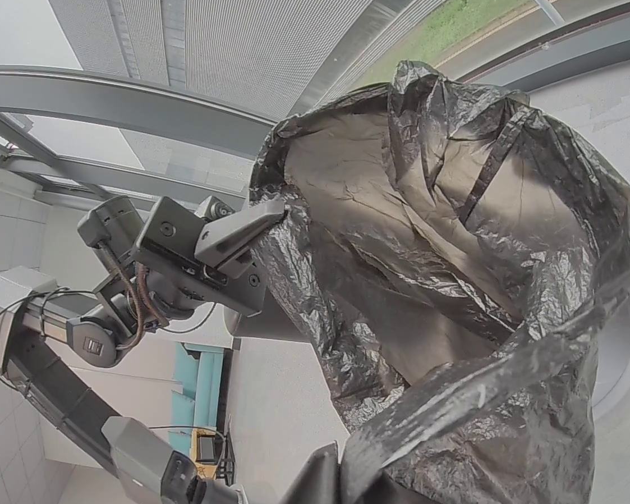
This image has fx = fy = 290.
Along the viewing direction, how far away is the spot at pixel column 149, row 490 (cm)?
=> 27.3 centimetres
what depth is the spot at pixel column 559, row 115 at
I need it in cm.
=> 42.9 centimetres
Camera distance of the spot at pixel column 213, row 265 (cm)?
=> 20.4 centimetres
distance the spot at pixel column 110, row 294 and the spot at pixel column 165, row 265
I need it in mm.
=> 122 millimetres
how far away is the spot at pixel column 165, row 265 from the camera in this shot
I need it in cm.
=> 18.9 centimetres
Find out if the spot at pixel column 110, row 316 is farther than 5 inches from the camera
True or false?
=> true
